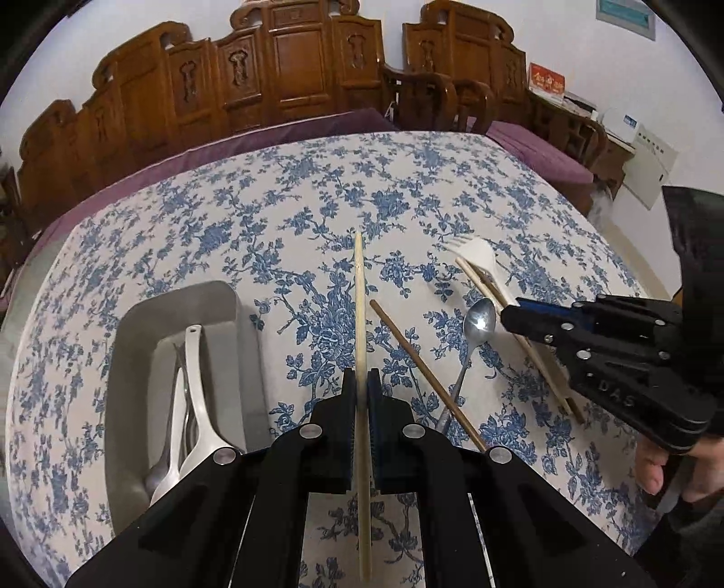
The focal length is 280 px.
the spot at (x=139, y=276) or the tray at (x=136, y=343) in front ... the tray at (x=136, y=343)
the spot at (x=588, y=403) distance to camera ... 184 millimeters
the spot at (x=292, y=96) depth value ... 857 millimeters
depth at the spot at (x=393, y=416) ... 89 millimeters
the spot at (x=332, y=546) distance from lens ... 134 millimeters
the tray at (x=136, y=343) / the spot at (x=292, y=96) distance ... 1111 millimeters
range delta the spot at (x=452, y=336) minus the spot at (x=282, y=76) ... -560 millimeters
